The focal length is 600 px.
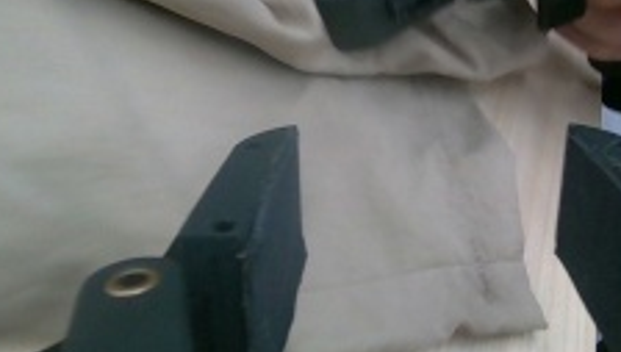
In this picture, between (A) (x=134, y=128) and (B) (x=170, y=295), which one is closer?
(B) (x=170, y=295)

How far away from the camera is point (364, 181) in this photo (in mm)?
177

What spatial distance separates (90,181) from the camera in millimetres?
125

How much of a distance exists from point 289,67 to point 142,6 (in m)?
0.046

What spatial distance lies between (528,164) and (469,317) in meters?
0.078

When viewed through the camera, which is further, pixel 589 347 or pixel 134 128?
pixel 589 347

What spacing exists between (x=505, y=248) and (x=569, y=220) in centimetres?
9.9

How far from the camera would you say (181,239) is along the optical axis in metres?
0.075

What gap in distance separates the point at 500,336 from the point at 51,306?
4.78 inches

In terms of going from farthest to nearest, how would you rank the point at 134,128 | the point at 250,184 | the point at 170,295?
the point at 134,128
the point at 250,184
the point at 170,295

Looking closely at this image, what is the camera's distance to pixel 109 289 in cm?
6.8

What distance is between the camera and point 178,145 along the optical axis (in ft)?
0.495

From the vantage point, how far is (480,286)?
0.581 ft

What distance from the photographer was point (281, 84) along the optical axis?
0.183 metres

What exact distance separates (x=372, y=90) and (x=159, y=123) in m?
0.078

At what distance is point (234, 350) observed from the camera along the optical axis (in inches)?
2.99

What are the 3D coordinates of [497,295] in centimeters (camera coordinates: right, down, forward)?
(5.6, 3.6, 17.8)

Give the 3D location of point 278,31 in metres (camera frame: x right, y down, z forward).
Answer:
(-0.009, -0.042, 0.177)

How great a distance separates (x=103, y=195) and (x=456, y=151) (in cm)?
12.2

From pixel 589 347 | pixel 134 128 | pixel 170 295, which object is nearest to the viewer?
pixel 170 295

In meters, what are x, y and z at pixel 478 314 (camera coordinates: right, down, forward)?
(0.048, 0.040, 0.172)

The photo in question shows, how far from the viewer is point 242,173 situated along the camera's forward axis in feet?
0.295

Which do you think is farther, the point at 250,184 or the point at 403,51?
the point at 403,51
